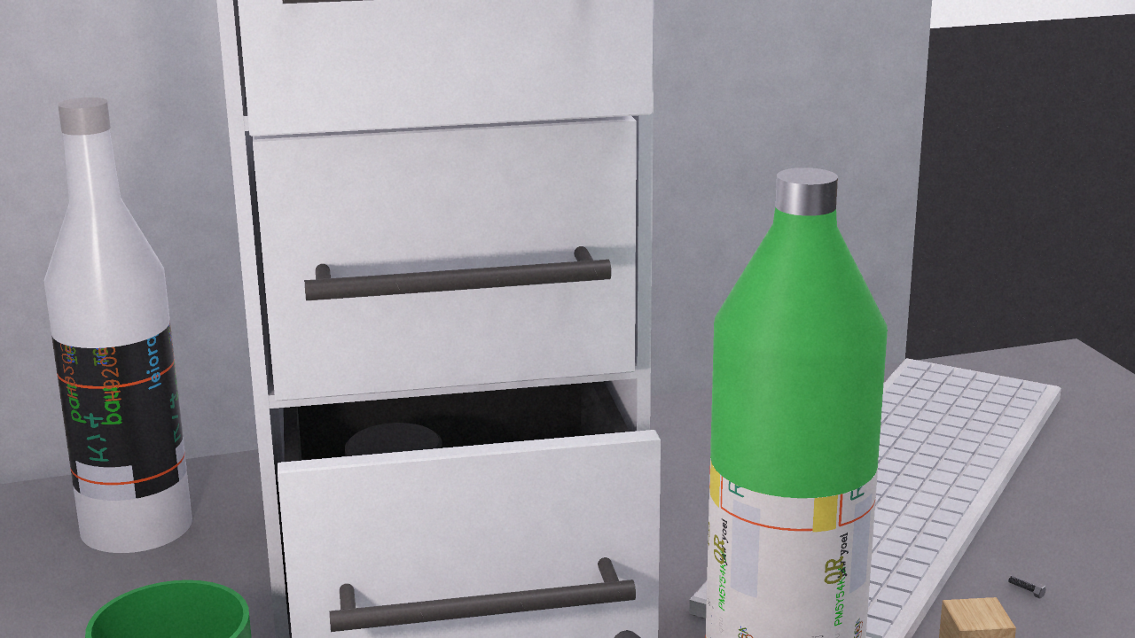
Q1. Using depth, how far is the bottle @ <113, 354> from the bolt @ <1029, 587>?
[A] 60.4 centimetres [B] 124.1 centimetres
A1. A

Q2. Give me the depth of the bolt @ <1029, 587>.
[A] 250.9 centimetres [B] 156.8 centimetres [C] 98.0 centimetres
A2. C

Q3. Work out how far pixel <700, 536> is from the camera's viewpoint.
[A] 105.4 centimetres [B] 187.4 centimetres
A3. A

Q4. Has the bottle @ <113, 354> got more than 45 centimetres of space between it and the camera?
[A] No [B] Yes
A4. B

Q5. What's the range from the camera to pixel <611, 9>?
[A] 77.4 centimetres [B] 154.1 centimetres
A5. A

